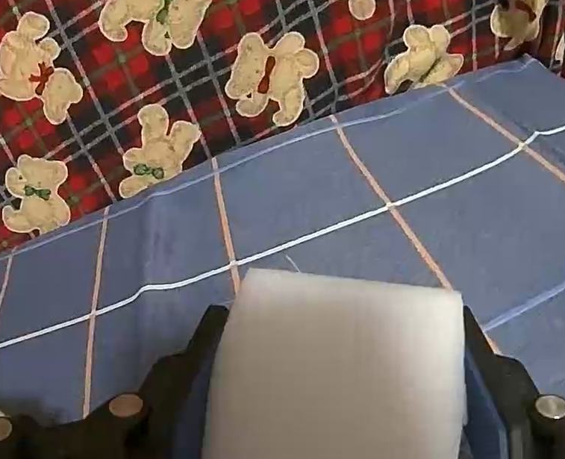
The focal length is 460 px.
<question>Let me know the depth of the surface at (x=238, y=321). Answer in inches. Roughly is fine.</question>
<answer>4 in</answer>
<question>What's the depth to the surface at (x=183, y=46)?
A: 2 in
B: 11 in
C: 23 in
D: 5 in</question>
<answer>B: 11 in</answer>
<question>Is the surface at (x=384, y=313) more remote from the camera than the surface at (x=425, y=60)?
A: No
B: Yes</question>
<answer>A: No</answer>
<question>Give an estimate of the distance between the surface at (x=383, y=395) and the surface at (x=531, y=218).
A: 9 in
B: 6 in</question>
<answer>B: 6 in</answer>
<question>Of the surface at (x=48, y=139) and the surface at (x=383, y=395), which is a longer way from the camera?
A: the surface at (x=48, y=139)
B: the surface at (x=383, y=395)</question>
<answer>A: the surface at (x=48, y=139)</answer>
